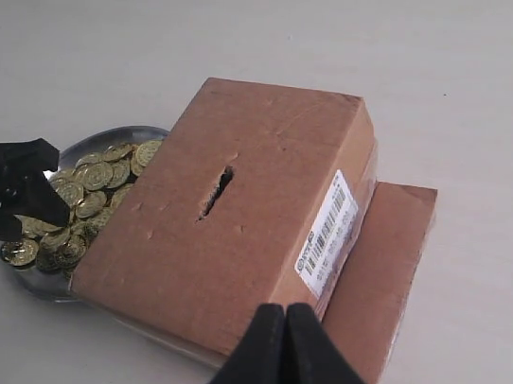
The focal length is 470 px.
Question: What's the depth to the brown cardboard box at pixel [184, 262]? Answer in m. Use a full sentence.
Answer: In camera coordinates, the brown cardboard box at pixel [184, 262] has a depth of 0.281 metres.

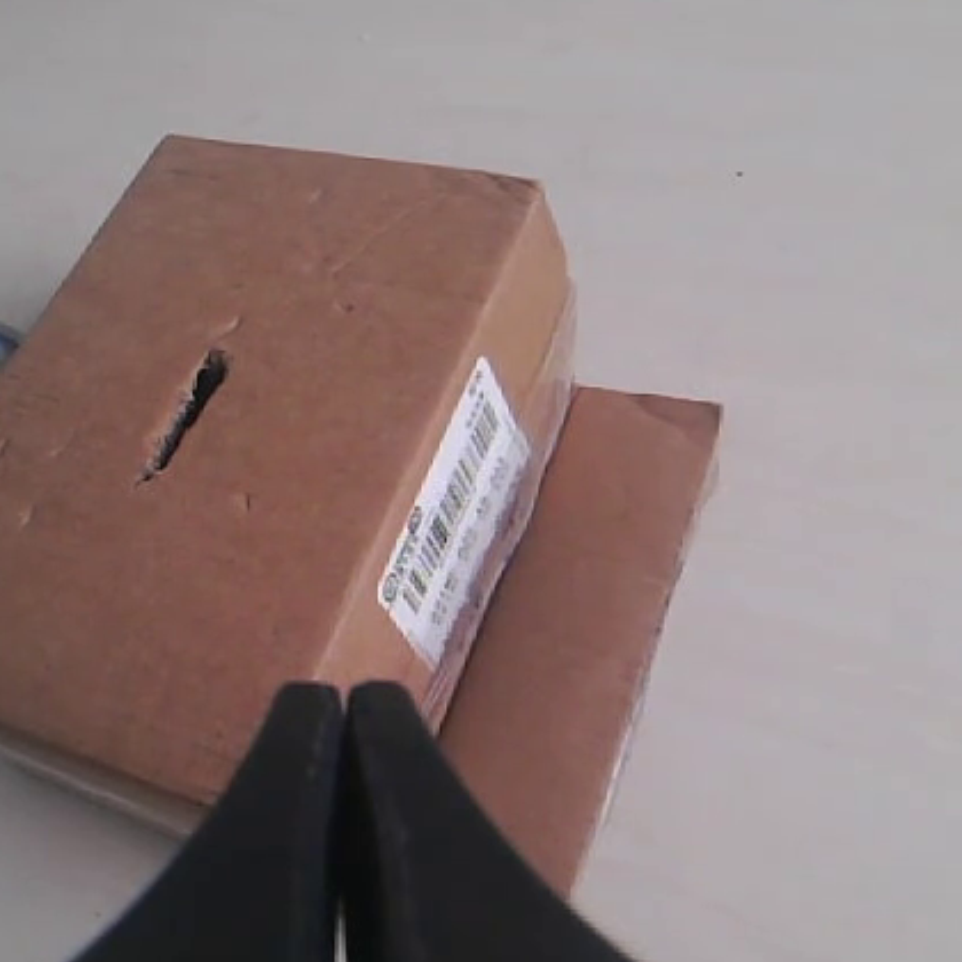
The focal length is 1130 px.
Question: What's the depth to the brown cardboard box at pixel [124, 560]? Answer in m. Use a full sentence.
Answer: In camera coordinates, the brown cardboard box at pixel [124, 560] has a depth of 0.284 metres.

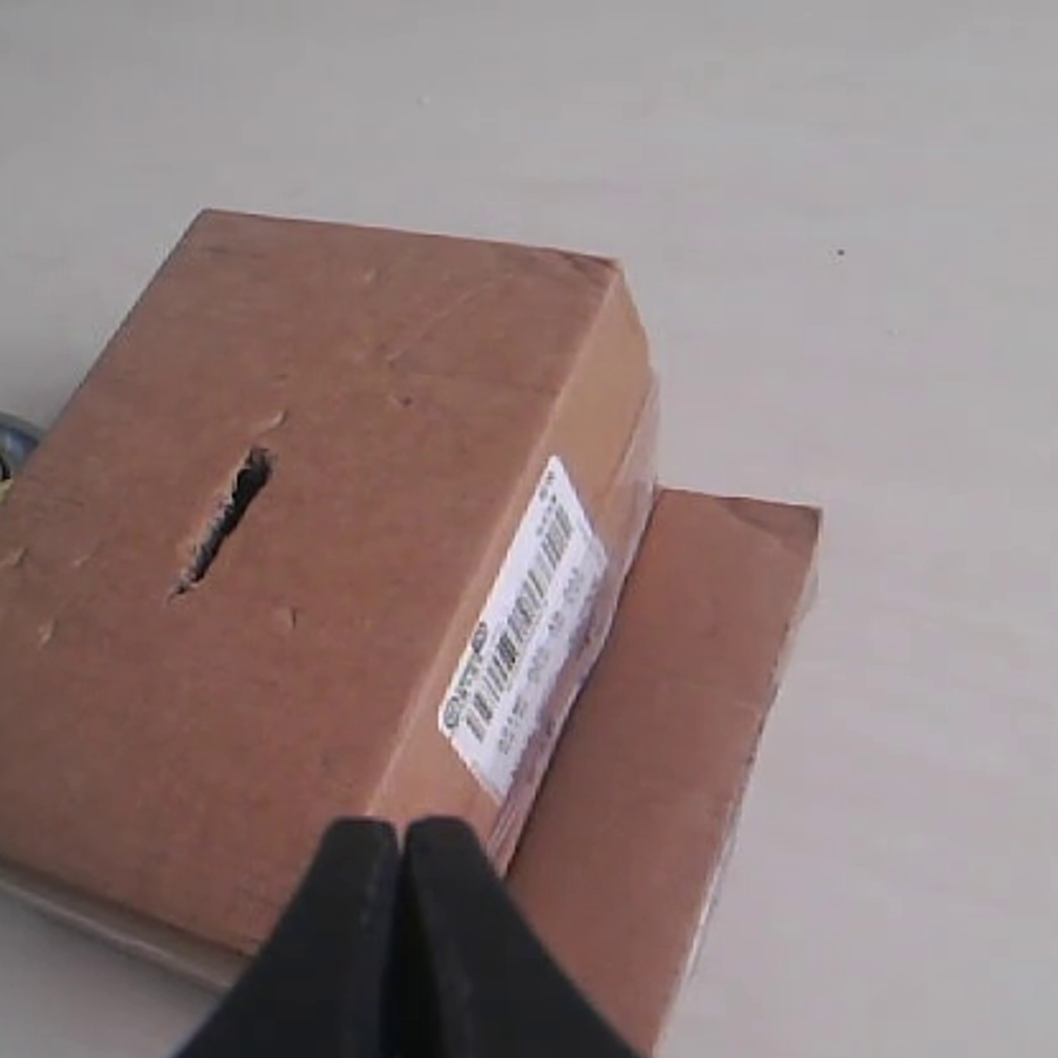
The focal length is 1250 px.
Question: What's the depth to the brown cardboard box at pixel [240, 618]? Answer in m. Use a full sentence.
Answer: In camera coordinates, the brown cardboard box at pixel [240, 618] has a depth of 0.288 metres.

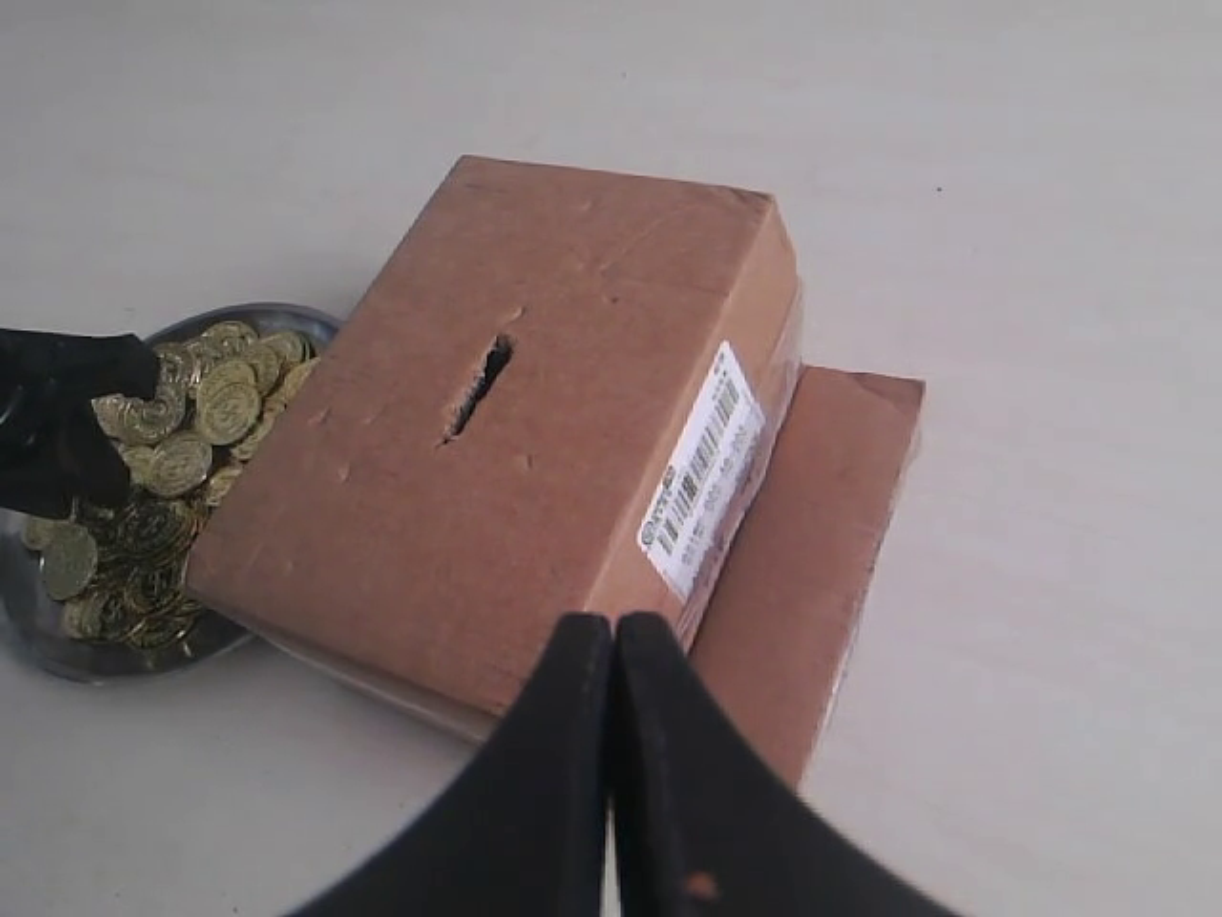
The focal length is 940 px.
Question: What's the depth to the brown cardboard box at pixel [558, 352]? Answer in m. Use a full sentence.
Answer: In camera coordinates, the brown cardboard box at pixel [558, 352] has a depth of 0.305 metres.

